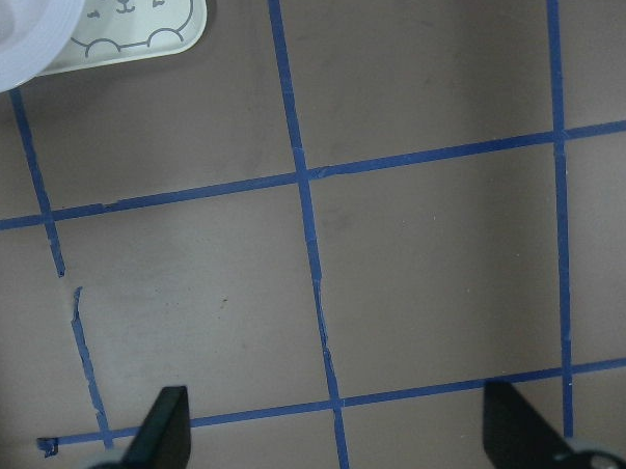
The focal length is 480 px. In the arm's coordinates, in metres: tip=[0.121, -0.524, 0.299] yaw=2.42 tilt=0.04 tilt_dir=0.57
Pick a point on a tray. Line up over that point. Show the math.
Tray: at (141, 15)
Spot straight below the gripper: (313, 232)
Error right in the image: about -0.145 m
Error up in the image: about 0.197 m
Image right, in the arm's axes = (cos(yaw), sin(yaw)) = (cos(2.42), sin(2.42)) = (-0.751, 0.661)
Image up, in the arm's axes = (-sin(yaw), cos(yaw)) = (-0.661, -0.751)
Move = error right * image right + error up * image up = -0.145 * (-0.751, 0.661) + 0.197 * (-0.661, -0.751) = (-0.021, -0.244) m
Target = tip + move = (0.121, -0.524) + (-0.021, -0.244) = (0.100, -0.768) m
Length of the move = sqrt((-0.021)^2 + (-0.244)^2) = 0.245 m
Lined up already (within 0.02 m)? 0.245 >= 0.02, so no
